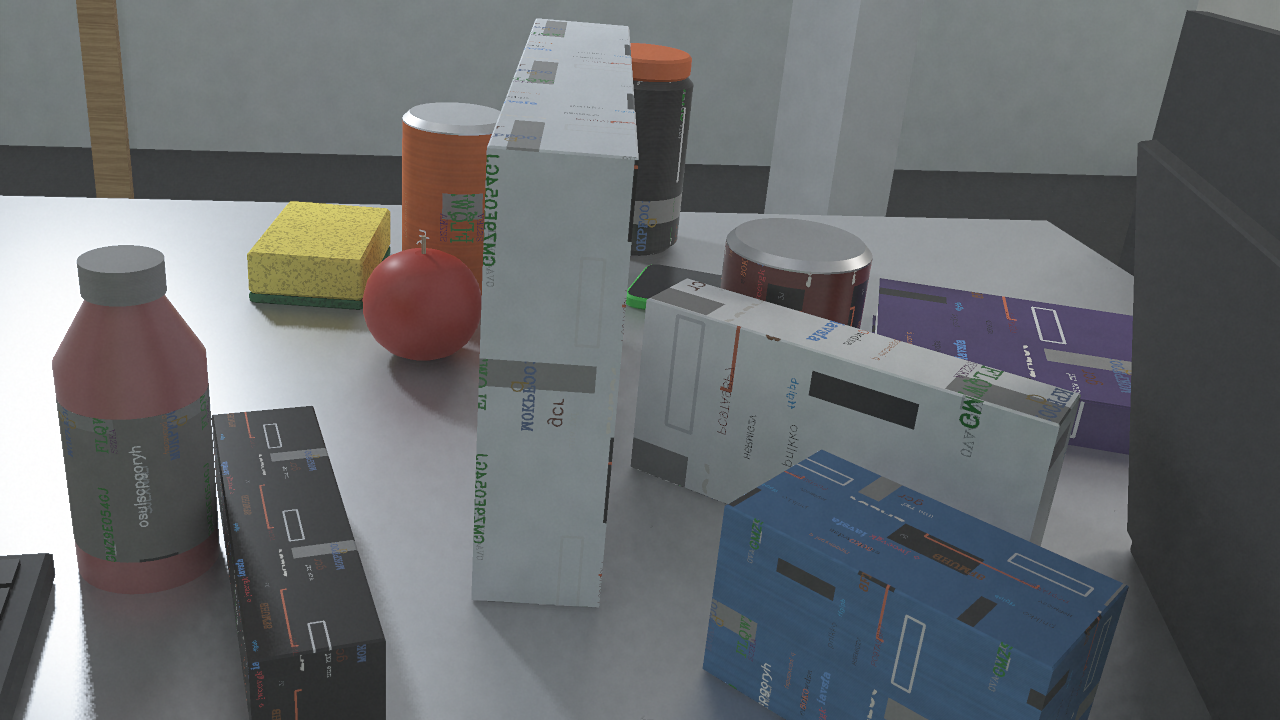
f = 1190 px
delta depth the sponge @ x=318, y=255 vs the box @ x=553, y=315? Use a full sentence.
Compared with the box @ x=553, y=315, the sponge @ x=318, y=255 is farther from the lens by 0.301 m.

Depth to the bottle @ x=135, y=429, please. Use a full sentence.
The camera depth at the bottle @ x=135, y=429 is 0.442 m.

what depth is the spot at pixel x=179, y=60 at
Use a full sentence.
The spot at pixel x=179, y=60 is at a depth of 3.804 m.

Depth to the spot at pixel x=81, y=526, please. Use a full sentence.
Along the camera's viewing axis, the spot at pixel x=81, y=526 is 0.463 m out.

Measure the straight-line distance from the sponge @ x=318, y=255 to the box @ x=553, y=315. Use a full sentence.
The 3D distance between the sponge @ x=318, y=255 and the box @ x=553, y=315 comes to 0.348 m.

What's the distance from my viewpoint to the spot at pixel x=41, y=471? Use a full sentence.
As far as I can tell, the spot at pixel x=41, y=471 is 0.546 m from the camera.

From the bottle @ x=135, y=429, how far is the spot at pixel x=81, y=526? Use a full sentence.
A string stretched from the bottle @ x=135, y=429 to the spot at pixel x=81, y=526 would measure 0.054 m.

